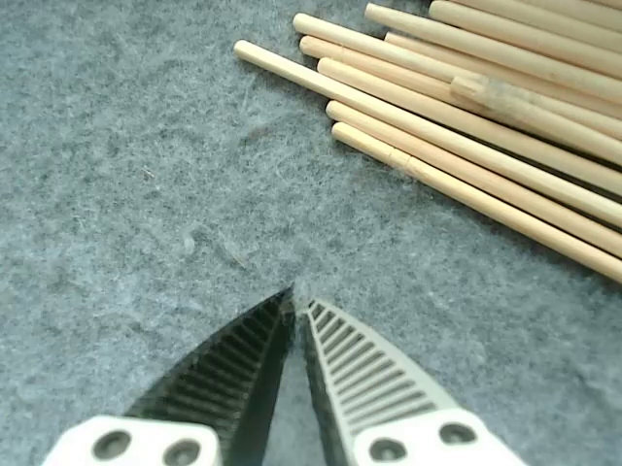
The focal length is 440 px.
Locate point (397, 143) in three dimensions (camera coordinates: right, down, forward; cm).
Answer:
(2.7, -2.8, 13.8)

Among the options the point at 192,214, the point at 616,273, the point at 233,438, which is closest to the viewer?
the point at 233,438

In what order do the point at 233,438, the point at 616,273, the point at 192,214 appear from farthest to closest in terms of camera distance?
the point at 192,214 → the point at 616,273 → the point at 233,438

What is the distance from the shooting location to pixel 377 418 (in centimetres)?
8.2

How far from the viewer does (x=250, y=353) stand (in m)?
0.103

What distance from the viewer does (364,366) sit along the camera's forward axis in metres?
0.097

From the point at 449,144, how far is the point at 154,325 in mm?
112

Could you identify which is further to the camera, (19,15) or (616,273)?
(19,15)

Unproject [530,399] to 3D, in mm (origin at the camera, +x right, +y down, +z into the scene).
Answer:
(64, 49, 129)

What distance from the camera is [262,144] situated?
0.148 meters

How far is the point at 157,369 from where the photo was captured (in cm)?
14.5

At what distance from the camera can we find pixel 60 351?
151 millimetres

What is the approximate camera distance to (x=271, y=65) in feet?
0.484

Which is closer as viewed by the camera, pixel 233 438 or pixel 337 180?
pixel 233 438

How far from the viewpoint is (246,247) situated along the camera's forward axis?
14.5 cm

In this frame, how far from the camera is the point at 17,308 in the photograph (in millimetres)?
155

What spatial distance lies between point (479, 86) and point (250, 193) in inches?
3.12

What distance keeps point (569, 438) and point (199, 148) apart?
0.145 meters

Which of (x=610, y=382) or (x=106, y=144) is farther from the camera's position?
(x=106, y=144)

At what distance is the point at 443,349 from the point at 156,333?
0.302ft

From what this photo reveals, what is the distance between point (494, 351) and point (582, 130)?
7.0 cm

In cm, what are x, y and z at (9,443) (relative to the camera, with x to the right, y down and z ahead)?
(-10.4, 7.3, 15.0)

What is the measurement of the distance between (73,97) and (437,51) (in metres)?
0.128
